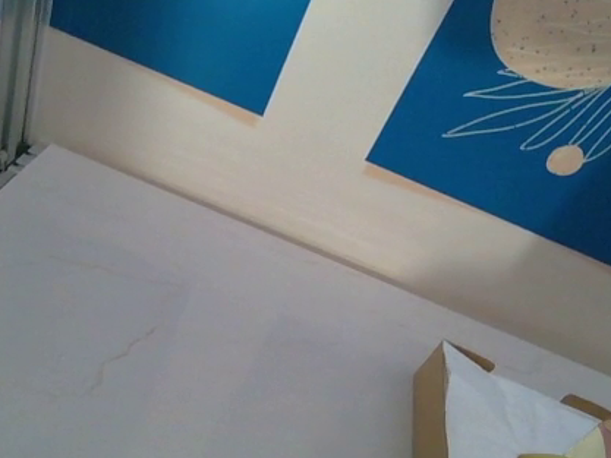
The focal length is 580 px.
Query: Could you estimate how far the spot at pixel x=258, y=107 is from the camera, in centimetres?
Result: Roughly 64.1 cm
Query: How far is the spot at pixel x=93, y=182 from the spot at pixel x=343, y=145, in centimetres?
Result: Roughly 28.5 cm
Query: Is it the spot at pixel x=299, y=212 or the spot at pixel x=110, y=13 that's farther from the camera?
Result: The spot at pixel x=299, y=212
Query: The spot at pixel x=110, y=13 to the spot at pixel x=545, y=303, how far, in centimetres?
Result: Roughly 61.1 cm
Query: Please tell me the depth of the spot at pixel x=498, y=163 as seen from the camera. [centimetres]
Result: Roughly 65.4 cm
